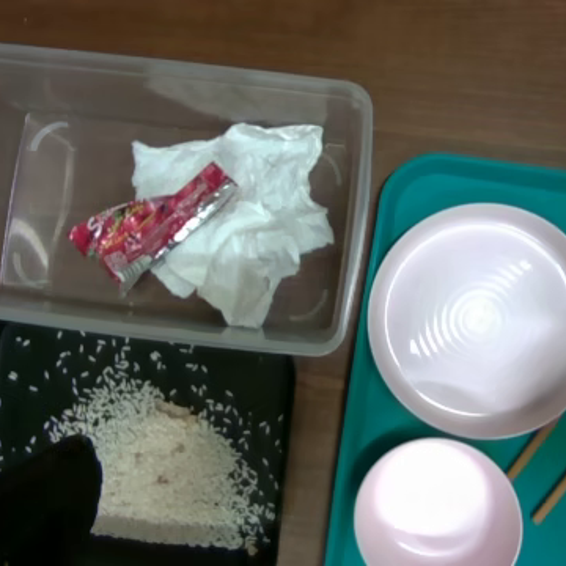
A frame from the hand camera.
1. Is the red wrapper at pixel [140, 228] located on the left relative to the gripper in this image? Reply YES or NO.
YES
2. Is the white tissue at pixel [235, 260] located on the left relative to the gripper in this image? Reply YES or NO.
YES
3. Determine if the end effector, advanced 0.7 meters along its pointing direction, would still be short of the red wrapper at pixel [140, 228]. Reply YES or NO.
NO
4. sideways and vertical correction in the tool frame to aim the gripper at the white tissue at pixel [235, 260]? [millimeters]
left 90 millimeters, then down 91 millimeters
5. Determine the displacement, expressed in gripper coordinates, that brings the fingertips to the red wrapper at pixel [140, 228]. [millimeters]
left 163 millimeters, then down 65 millimeters, then forward 310 millimeters
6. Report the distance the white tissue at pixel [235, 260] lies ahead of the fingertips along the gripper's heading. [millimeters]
308 millimeters
